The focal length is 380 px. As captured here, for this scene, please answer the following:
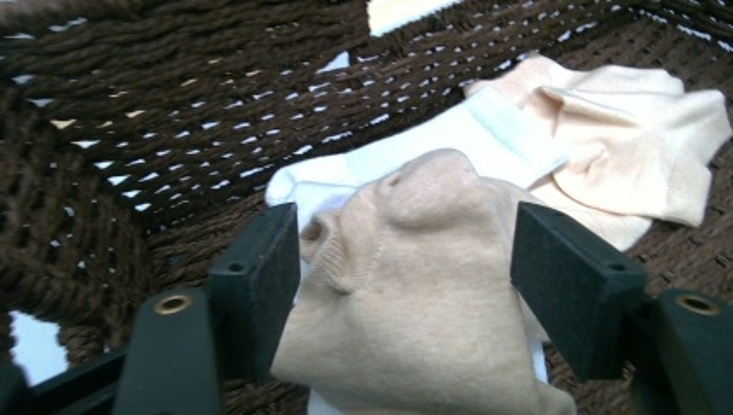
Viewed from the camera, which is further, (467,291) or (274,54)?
(274,54)

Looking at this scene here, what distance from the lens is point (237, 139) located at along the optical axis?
0.193 metres

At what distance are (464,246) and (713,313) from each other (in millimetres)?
65

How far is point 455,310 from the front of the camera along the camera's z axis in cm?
10.7

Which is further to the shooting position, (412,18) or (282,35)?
(412,18)

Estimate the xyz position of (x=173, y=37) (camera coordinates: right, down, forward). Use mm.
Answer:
(-76, -67, 147)

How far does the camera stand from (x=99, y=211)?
153 millimetres

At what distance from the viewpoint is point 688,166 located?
0.613 ft

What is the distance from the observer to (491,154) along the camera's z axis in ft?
0.676

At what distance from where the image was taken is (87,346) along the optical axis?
0.108 metres

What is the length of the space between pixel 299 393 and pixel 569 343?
0.122 m

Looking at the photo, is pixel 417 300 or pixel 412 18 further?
pixel 412 18

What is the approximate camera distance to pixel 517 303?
0.102 meters

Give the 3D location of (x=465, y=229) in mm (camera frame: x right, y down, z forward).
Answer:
(32, 7, 120)

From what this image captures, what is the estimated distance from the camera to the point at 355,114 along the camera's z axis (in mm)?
219

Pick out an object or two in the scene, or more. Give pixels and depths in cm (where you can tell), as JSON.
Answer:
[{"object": "peach sock", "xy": [631, 147], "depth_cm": 19.3}, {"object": "white sock", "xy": [415, 147]}, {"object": "tan sock", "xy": [415, 303], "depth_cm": 11.2}]

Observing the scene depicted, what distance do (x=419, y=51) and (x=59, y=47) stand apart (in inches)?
6.26
